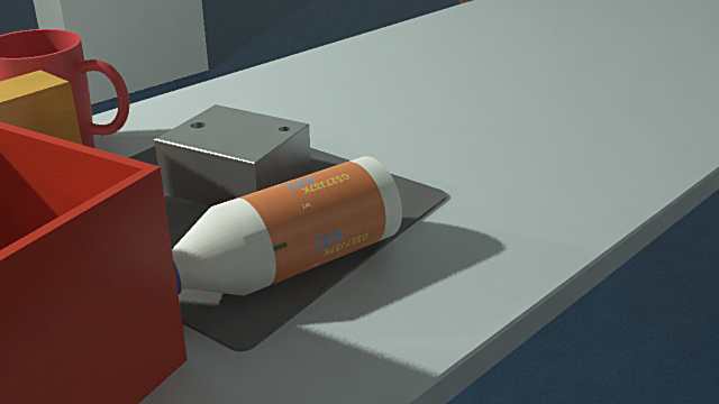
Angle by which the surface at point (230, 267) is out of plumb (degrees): 10
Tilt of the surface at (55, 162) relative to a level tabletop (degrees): 90
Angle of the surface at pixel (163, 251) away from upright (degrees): 0
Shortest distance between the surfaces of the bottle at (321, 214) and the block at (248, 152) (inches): 1.6
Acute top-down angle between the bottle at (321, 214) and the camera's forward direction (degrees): 53
